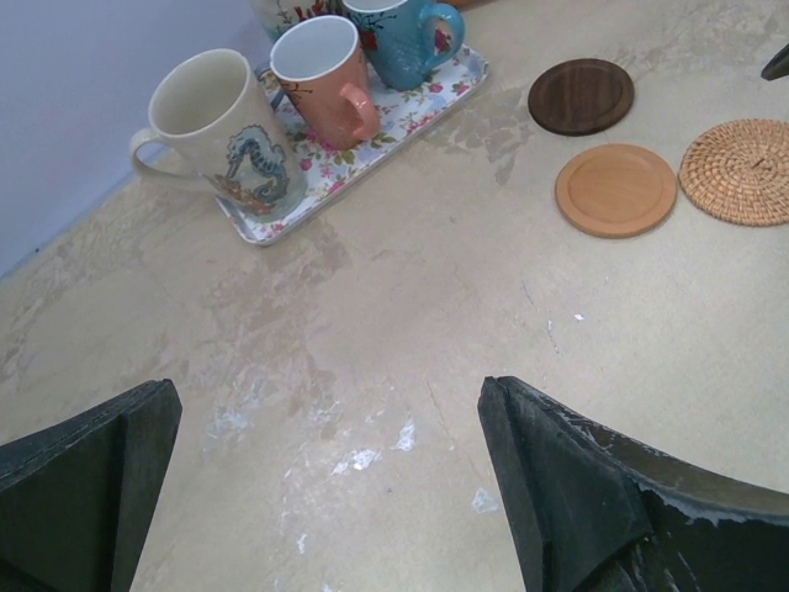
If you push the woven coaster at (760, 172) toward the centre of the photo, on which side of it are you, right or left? right
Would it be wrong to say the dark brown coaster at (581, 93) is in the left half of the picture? yes
